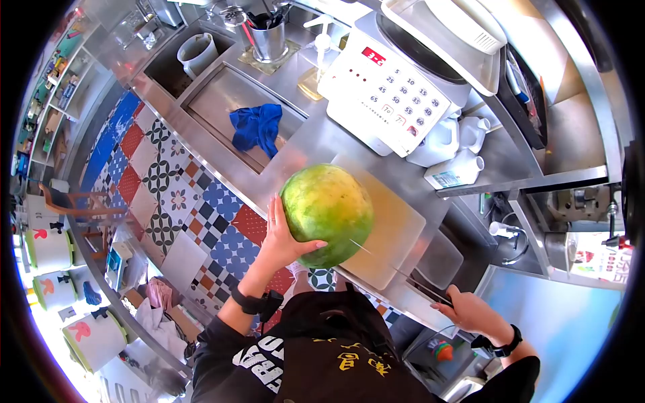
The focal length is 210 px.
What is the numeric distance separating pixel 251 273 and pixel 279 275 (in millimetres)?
1202

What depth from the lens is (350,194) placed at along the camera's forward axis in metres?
0.410

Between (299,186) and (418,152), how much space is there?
0.402m

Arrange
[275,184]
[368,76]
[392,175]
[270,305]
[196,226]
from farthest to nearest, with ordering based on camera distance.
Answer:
[196,226], [392,175], [275,184], [270,305], [368,76]

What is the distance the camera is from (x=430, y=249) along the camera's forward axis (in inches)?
33.83

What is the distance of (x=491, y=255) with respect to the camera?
2.409ft

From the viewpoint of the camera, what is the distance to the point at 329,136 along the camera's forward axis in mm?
794

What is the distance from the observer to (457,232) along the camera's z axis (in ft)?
2.911

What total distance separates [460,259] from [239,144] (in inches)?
44.76

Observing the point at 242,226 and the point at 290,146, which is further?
the point at 242,226

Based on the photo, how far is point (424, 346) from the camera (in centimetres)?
127.5

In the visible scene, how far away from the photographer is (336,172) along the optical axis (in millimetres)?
433

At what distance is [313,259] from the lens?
399 mm

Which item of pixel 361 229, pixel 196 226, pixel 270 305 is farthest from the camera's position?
pixel 196 226

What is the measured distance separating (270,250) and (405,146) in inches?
11.62

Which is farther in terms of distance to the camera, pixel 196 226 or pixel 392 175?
pixel 196 226

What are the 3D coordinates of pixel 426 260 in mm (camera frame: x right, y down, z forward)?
(485, 322, 869)

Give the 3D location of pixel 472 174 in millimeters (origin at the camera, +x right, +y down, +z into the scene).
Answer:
(415, -53, 473)

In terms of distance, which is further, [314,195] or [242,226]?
[242,226]

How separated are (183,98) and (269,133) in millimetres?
414

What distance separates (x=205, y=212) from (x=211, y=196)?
13.5 cm

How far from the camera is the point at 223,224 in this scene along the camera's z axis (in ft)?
4.532

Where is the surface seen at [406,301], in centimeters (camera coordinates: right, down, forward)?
(29.7, 39.3, 63.4)
